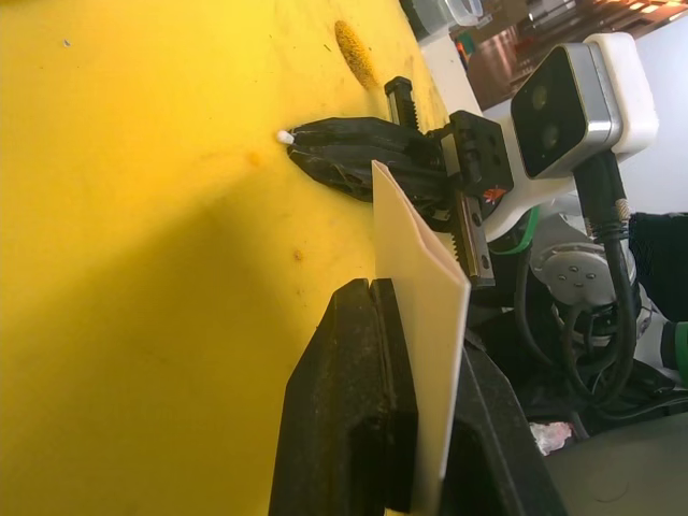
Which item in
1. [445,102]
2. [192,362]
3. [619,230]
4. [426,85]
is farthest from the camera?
[445,102]

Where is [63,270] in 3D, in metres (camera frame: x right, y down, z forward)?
(-0.057, 0.002, 0.086)

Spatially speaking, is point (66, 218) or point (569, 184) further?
point (569, 184)

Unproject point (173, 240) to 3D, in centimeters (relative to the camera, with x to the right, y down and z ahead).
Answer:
(-4.3, -0.5, 10.8)

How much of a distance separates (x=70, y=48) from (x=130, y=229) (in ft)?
0.150

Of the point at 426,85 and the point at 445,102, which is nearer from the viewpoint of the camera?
the point at 426,85

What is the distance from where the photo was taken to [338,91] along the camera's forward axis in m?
0.211

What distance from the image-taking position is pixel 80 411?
0.267 ft

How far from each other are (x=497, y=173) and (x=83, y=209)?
0.533ft

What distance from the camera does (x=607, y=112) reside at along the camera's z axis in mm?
146

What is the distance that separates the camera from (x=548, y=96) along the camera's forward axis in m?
0.164

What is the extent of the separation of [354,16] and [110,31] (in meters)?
0.184

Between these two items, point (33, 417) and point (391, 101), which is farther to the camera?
point (391, 101)

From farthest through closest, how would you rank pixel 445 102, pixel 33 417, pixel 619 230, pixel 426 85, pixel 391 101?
1. pixel 445 102
2. pixel 426 85
3. pixel 391 101
4. pixel 619 230
5. pixel 33 417

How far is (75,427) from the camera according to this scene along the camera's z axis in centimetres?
8.0

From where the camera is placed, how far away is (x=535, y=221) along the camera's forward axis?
0.229 meters

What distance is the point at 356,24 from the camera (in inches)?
10.10

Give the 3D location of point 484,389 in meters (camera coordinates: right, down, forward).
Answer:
(0.021, 0.019, 0.063)

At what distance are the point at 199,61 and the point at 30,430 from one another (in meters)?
0.112

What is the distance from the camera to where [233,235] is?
126mm

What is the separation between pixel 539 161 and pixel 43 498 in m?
0.185

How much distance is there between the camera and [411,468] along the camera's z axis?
0.198 feet

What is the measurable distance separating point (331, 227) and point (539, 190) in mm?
99
